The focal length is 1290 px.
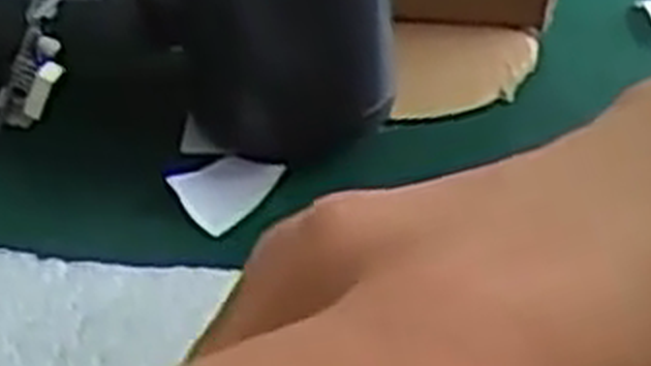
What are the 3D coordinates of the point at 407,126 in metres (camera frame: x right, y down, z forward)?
(0.023, -0.016, 0.361)

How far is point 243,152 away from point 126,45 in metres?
0.04

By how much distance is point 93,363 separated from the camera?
0.861 ft

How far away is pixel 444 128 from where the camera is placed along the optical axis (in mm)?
369

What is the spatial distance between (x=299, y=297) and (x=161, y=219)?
150 mm

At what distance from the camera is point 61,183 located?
1.084 feet

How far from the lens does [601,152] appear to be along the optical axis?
8.22 inches

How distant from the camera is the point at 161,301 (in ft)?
0.91

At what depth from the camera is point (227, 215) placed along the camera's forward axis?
32.1 cm

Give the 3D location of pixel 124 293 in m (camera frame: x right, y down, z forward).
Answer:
(-0.043, 0.024, 0.279)

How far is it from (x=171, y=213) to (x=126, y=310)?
0.05 meters

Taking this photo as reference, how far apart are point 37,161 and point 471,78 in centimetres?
12.9

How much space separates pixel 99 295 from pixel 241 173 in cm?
7.0

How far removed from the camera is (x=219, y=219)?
319 millimetres

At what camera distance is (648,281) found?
175 mm

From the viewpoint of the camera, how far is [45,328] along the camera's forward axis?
26.8 cm

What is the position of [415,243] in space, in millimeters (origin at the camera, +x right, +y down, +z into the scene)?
(12, 8, 171)
